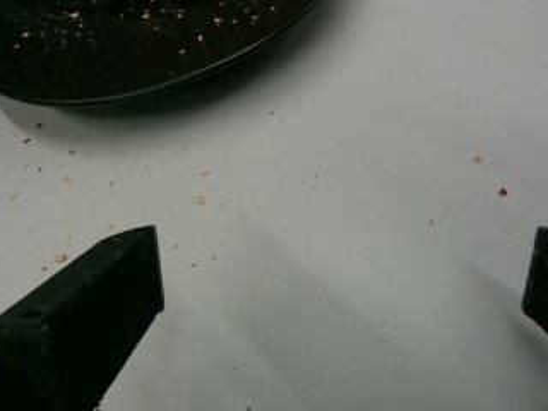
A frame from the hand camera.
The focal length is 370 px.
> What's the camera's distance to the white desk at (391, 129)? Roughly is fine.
It's about 14 centimetres away.
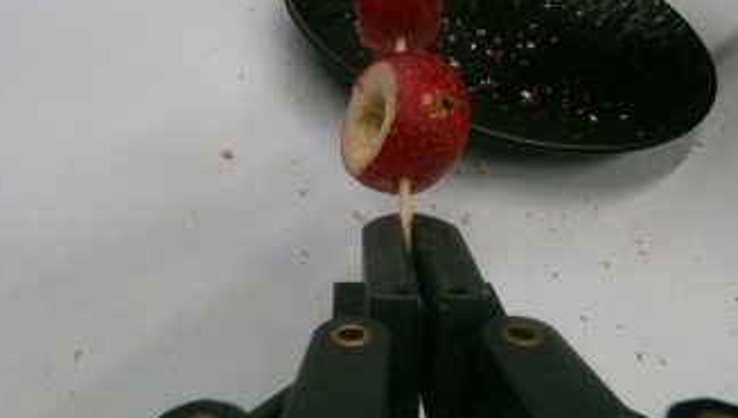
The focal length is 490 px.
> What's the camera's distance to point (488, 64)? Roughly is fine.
It's about 23 centimetres away.
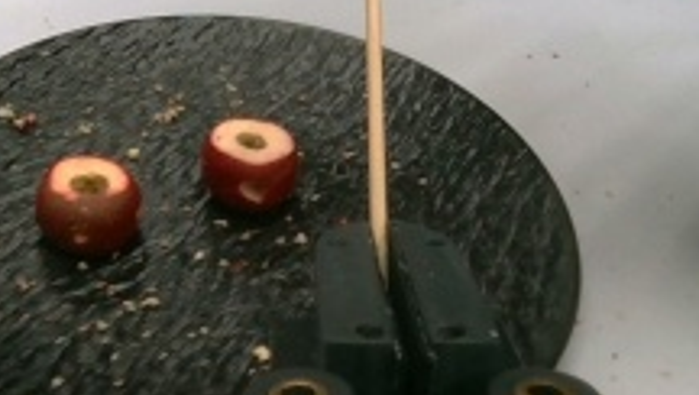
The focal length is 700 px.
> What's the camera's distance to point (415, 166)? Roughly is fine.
It's about 25 centimetres away.
